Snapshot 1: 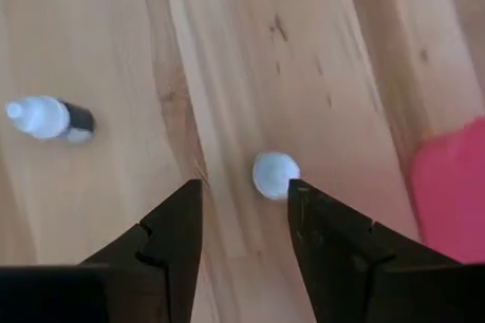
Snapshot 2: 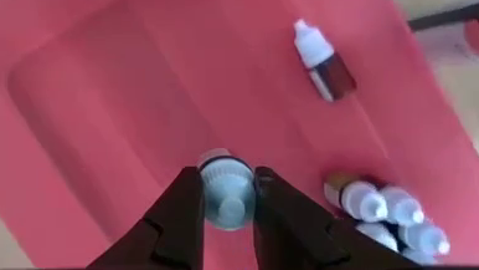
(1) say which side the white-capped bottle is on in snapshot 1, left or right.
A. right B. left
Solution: B
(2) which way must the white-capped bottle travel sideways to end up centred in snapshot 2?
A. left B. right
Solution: A
